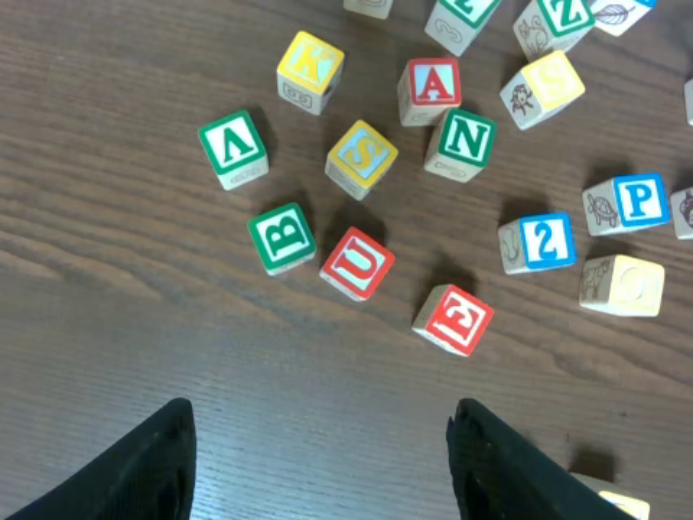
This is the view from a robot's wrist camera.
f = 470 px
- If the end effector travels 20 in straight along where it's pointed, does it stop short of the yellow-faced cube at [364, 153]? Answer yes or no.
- no
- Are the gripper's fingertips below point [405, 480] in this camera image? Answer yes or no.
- no
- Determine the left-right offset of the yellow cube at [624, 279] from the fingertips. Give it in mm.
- right: 173 mm
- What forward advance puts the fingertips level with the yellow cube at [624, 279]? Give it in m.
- 0.161 m
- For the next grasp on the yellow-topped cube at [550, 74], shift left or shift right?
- right
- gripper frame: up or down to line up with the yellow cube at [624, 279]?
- down
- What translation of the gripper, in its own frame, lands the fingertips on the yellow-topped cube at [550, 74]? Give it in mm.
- right: 137 mm; up: 50 mm; forward: 225 mm
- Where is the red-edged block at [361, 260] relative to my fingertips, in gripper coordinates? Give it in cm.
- right: 2.4 cm; down: 4.0 cm; forward: 15.9 cm
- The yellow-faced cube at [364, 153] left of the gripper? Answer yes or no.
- no
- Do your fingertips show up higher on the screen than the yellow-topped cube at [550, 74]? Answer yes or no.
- no
